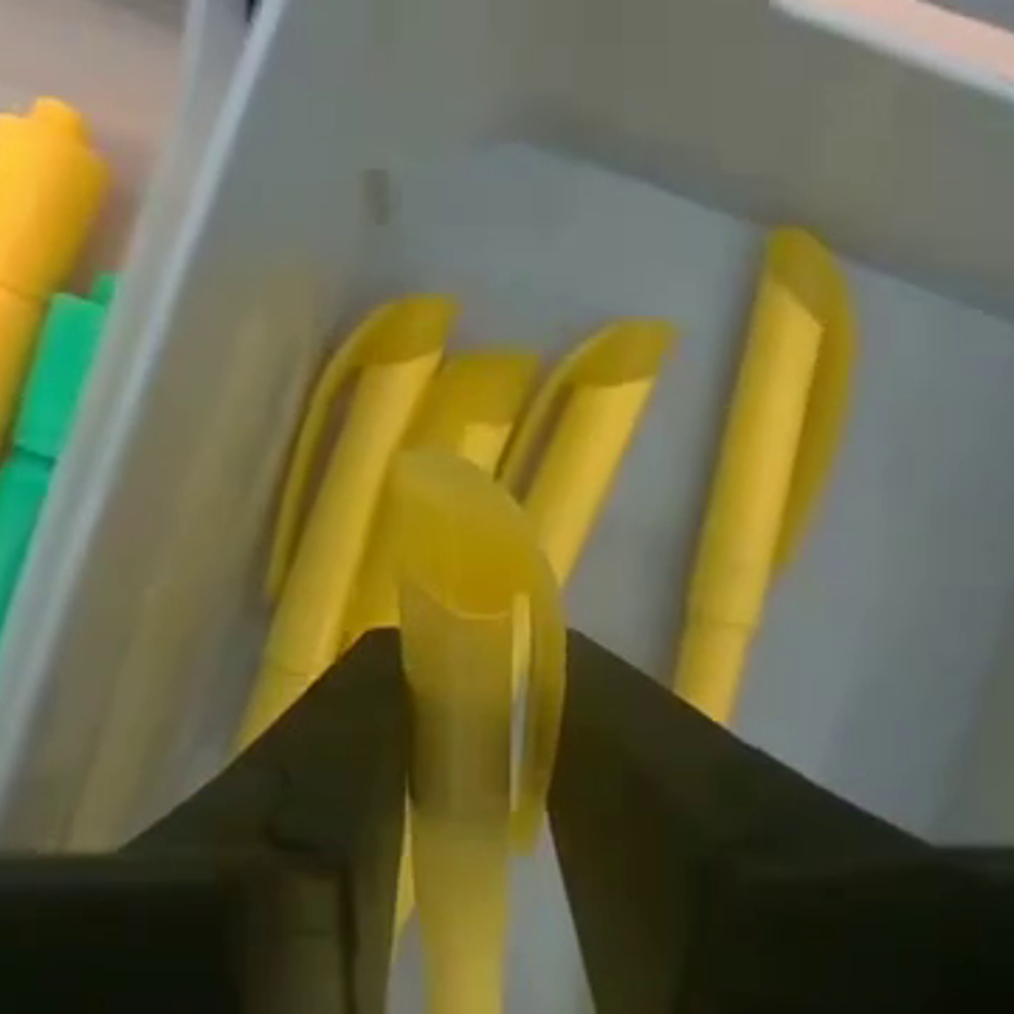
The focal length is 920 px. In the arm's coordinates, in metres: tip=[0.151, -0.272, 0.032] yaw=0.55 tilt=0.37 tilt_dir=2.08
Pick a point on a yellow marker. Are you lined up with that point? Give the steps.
Yellow marker: at (466, 609)
Spot straight below the gripper: (478, 669)
Error right in the image ≈ -0.003 m
Error up in the image ≈ 0.007 m
Image right, in the arm's axes = (cos(yaw), sin(yaw)) = (cos(0.55), sin(0.55)) = (0.853, 0.523)
Image up, in the arm's axes = (-sin(yaw), cos(yaw)) = (-0.523, 0.853)
Move = error right · image right + error up · image up = -0.003 · (0.853, 0.523) + 0.007 · (-0.523, 0.853) = (-0.006, 0.004) m
New position = tip + move = (0.151, -0.272) + (-0.006, 0.004) = (0.145, -0.268) m
Distance to move = √((-0.006)² + 0.004²) = 0.007 m
Lined up (within 0.02 m)? 0.007 < 0.02, so yes
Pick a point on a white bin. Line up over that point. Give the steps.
White bin: at (961, 423)
Spot straight below the gripper: (478, 669)
Error right in the image ≈ 0.084 m
Error up in the image ≈ 0.033 m
Image right, in the arm's axes = (cos(yaw), sin(yaw)) = (cos(0.55), sin(0.55)) = (0.853, 0.523)
Image up, in the arm's axes = (-sin(yaw), cos(yaw)) = (-0.523, 0.853)
Move = error right · image right + error up · image up = 0.084 · (0.853, 0.523) + 0.033 · (-0.523, 0.853) = (0.054, 0.072) m
New position = tip + move = (0.151, -0.272) + (0.054, 0.072) = (0.205, -0.200) m
Distance to move = √(0.054² + 0.072²) = 0.090 m
Lined up before moving (within 0.02 m)? 0.090 ≥ 0.02, so no
